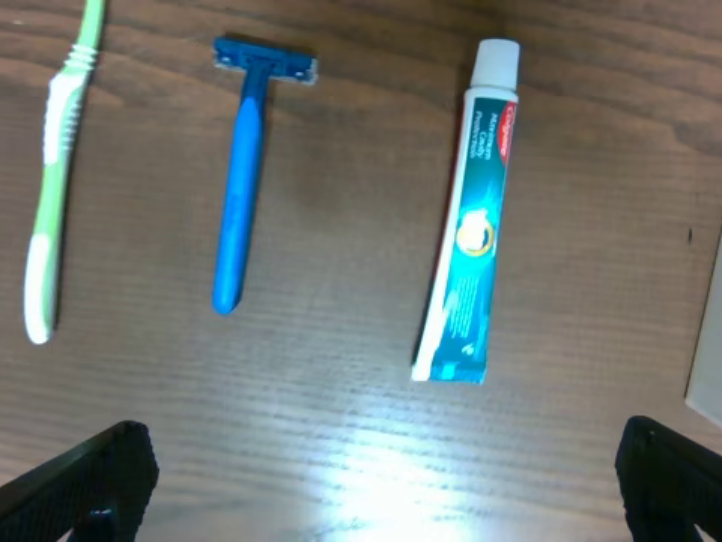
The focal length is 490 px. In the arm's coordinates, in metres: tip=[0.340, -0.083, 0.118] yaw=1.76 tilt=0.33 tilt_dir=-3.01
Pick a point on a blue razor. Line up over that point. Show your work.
Blue razor: at (268, 62)
Spot straight below the gripper: (367, 312)
Error right in the picture ≈ -0.040 m
Error up in the picture ≈ 0.104 m
Picture right, in the arm's axes = (cos(yaw), sin(yaw)) = (cos(1.76), sin(1.76)) = (-0.188, 0.982)
Picture up, in the arm's axes = (-sin(yaw), cos(yaw)) = (-0.982, -0.188)
Move = error right · picture right + error up · picture up = -0.040 · (-0.188, 0.982) + 0.104 · (-0.982, -0.188) = (-0.095, -0.059) m
New position = tip + move = (0.340, -0.083) + (-0.095, -0.059) = (0.245, -0.142) m
Distance to move = √((-0.095)² + (-0.059)²) = 0.112 m
Lined up already (within 0.02 m)? 0.112 ≥ 0.02, so no
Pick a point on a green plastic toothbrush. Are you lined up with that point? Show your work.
Green plastic toothbrush: at (71, 82)
Spot straight below the gripper: (367, 312)
Error right in the picture ≈ -0.123 m
Error up in the picture ≈ 0.098 m
Picture right, in the arm's axes = (cos(yaw), sin(yaw)) = (cos(1.76), sin(1.76)) = (-0.188, 0.982)
Picture up, in the arm's axes = (-sin(yaw), cos(yaw)) = (-0.982, -0.188)
Move = error right · picture right + error up · picture up = -0.123 · (-0.188, 0.982) + 0.098 · (-0.982, -0.188) = (-0.073, -0.139) m
New position = tip + move = (0.340, -0.083) + (-0.073, -0.139) = (0.267, -0.222) m
Distance to move = √((-0.073)² + (-0.139)²) = 0.157 m
Lined up (within 0.02 m)? 0.157 ≥ 0.02, so no
